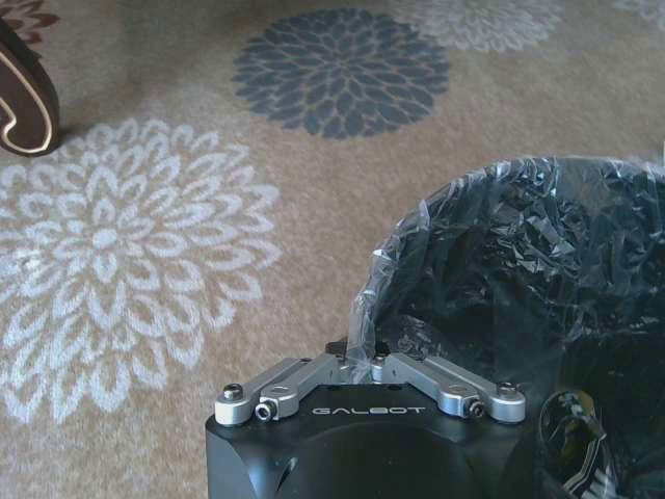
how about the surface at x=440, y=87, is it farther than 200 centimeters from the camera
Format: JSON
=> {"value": false}
